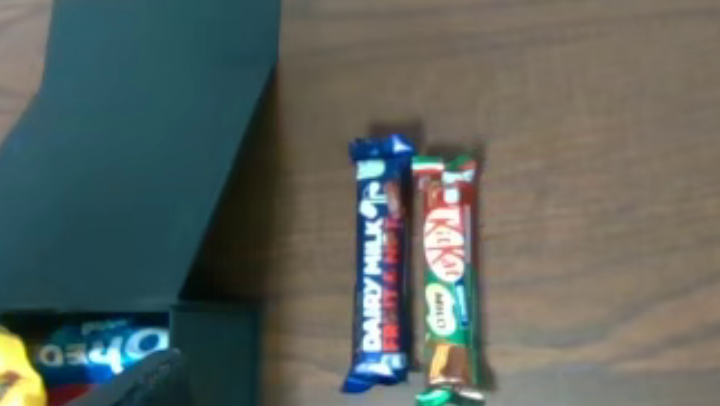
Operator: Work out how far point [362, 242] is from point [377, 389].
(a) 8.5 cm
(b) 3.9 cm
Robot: a
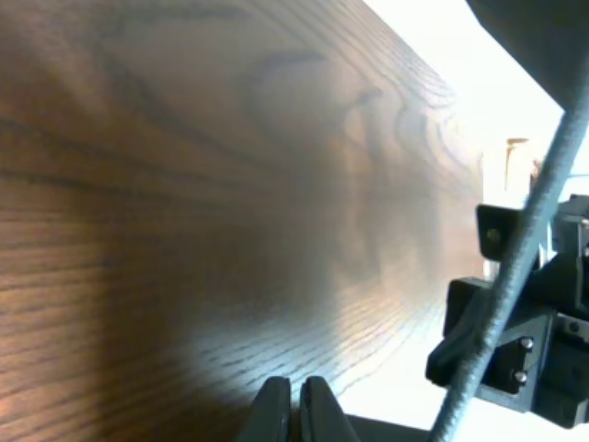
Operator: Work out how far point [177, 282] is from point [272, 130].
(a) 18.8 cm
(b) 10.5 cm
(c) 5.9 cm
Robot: b
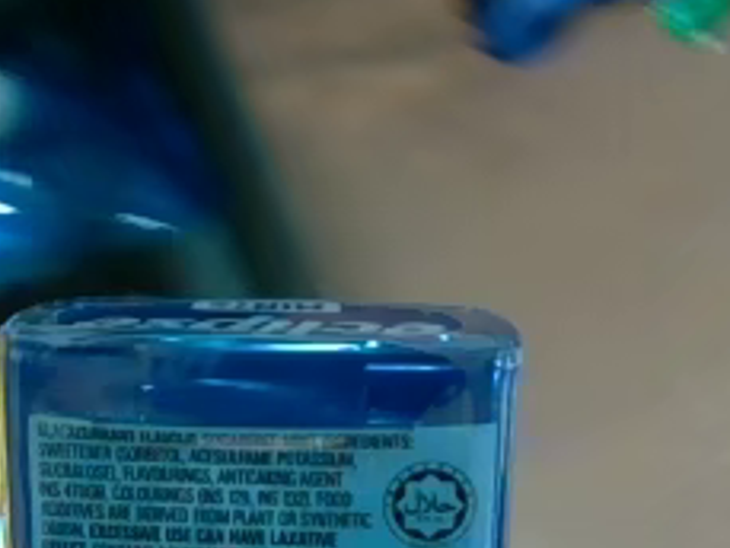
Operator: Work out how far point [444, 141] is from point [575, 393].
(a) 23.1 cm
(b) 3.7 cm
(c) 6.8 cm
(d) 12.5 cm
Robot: c
